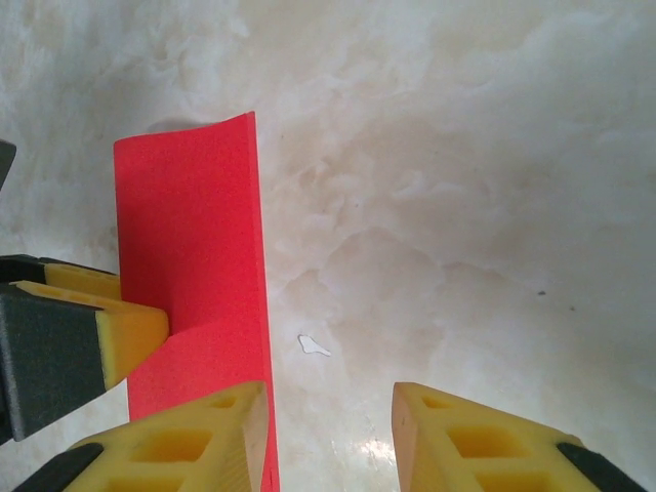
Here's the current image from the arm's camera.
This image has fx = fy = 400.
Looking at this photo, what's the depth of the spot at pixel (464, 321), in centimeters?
It's roughly 12.5 cm from the lens.
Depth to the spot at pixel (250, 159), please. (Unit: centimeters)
Approximately 18.3 cm.
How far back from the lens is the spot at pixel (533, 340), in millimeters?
Depth: 113 mm.
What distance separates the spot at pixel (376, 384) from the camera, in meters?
Somewhere near 0.145 m.
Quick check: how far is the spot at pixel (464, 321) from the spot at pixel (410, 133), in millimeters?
64 mm or so.
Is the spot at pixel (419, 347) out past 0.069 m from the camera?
yes
